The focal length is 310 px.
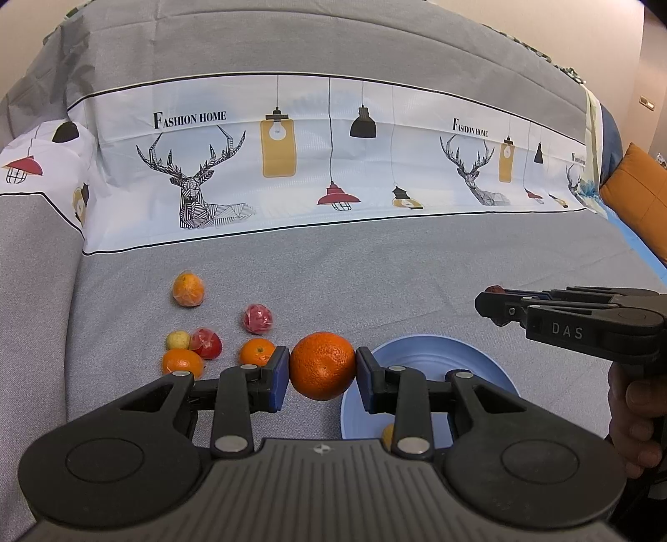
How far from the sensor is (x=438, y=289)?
0.41 m

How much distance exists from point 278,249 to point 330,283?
94 mm

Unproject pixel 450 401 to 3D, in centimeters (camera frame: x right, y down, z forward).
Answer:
(4.0, 4.0, 8.9)

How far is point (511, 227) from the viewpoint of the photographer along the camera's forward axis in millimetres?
576

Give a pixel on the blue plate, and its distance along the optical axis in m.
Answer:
(434,355), 0.321 m

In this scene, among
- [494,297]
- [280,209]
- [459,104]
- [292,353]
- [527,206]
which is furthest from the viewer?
[527,206]

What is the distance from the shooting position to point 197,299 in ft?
1.09

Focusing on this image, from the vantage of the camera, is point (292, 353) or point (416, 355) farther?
point (416, 355)

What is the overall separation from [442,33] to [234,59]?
1.473 feet

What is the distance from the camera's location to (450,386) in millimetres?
93

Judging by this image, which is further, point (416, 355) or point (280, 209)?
point (280, 209)

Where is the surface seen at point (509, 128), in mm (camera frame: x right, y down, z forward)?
(493, -400, 659)

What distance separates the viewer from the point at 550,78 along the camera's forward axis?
61.4 cm

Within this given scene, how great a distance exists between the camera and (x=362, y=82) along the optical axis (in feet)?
1.67

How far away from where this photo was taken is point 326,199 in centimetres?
54.1

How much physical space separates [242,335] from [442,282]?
0.924 ft

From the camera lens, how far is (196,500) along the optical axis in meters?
0.04

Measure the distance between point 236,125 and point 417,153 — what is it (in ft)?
1.22
